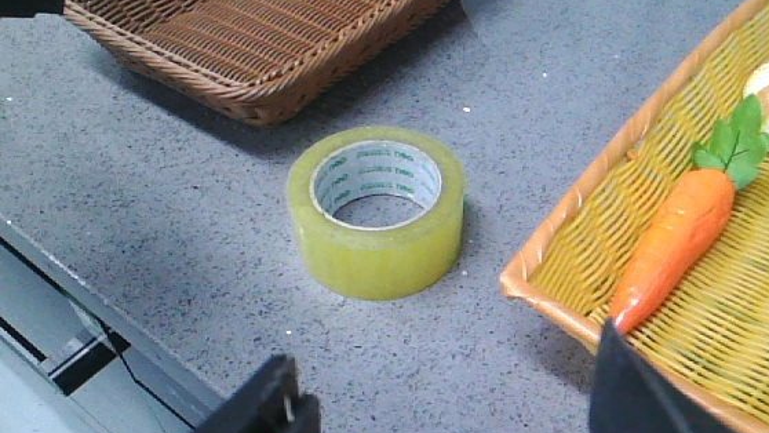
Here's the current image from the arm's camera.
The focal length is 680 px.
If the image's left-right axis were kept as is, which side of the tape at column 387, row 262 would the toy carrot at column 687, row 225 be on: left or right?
right
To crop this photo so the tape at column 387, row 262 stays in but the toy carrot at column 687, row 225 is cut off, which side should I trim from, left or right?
right
